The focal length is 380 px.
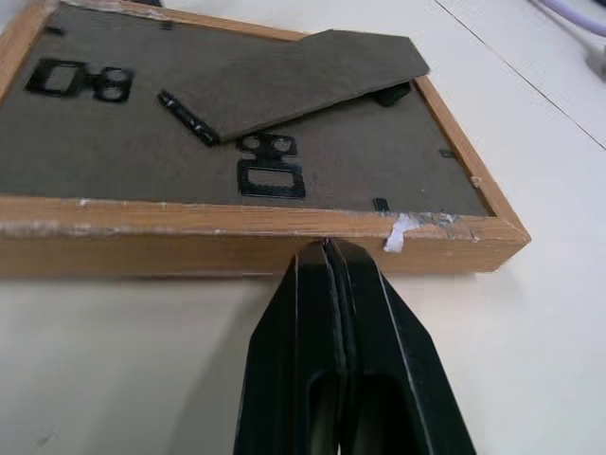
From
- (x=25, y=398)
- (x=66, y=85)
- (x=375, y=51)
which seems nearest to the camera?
(x=25, y=398)

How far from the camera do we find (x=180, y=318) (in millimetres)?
105

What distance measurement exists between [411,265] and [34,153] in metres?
0.115

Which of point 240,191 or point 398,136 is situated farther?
point 398,136

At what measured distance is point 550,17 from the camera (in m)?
0.388

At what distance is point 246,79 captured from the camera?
0.137m

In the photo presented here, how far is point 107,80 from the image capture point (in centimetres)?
12.5

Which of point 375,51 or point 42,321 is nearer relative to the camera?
point 42,321

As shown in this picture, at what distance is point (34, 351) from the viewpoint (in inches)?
3.57

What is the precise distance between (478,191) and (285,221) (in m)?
0.083

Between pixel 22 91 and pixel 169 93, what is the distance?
43 mm

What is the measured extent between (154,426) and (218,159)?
73 millimetres

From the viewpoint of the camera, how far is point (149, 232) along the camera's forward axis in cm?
8.6

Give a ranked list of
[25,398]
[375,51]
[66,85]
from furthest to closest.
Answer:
[375,51]
[66,85]
[25,398]

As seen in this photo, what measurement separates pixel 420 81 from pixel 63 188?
16.5 cm

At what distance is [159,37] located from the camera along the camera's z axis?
0.154 metres

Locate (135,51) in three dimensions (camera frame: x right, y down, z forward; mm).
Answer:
(-62, -67, 141)

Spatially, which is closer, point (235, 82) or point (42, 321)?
point (42, 321)

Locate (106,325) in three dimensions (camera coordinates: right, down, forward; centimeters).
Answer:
(-5.1, 2.6, 9.9)

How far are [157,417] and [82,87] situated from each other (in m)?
0.103

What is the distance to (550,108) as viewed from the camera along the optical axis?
0.259m

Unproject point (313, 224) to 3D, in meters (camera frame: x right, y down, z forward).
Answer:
(0.004, -0.001, 0.101)

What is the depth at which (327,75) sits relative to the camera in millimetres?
156
